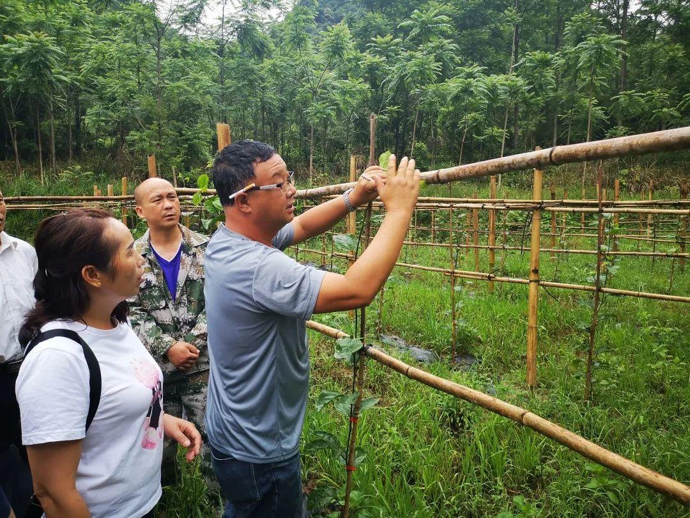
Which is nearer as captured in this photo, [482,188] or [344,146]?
[482,188]

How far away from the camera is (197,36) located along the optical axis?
15.6 meters

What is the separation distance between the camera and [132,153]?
58.6ft

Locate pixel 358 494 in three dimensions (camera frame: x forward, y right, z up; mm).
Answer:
(1996, 66, -1122)

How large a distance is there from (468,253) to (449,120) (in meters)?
11.4

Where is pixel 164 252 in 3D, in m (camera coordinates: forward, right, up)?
(2.25, -0.97, 0.04)

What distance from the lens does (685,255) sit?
4.93 metres

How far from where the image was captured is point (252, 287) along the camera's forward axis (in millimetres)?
1140

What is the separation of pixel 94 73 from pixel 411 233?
1335cm

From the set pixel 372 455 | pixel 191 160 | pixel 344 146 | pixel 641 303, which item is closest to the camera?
pixel 372 455

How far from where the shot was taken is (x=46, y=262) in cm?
111

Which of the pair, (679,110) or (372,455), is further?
(679,110)

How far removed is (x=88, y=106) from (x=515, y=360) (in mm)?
18646

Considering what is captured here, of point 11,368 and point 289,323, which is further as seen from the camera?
point 11,368

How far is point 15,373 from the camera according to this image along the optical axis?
1894 mm

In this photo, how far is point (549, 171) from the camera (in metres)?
18.8

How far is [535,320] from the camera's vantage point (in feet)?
10.8

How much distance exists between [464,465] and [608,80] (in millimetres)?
25890

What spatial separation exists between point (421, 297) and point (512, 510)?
3835 mm

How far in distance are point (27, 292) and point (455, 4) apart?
93.2 ft

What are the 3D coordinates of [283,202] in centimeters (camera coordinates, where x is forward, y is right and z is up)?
(126, -19, 17)

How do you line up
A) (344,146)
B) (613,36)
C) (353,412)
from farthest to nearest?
(344,146)
(613,36)
(353,412)

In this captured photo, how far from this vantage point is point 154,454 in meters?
1.26
